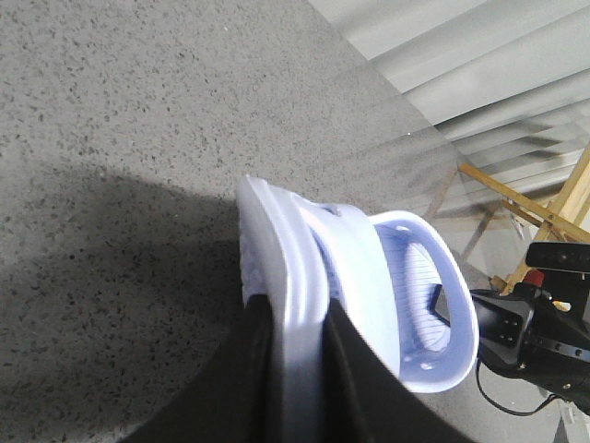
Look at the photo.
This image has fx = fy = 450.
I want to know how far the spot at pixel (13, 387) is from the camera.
Roughly 15.3 centimeters from the viewpoint.

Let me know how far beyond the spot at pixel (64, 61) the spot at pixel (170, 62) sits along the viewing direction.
Just about 6.0 centimeters.

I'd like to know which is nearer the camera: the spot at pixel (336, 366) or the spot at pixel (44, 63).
That's the spot at pixel (336, 366).

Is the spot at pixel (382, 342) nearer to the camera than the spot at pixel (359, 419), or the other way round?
The spot at pixel (359, 419) is nearer.

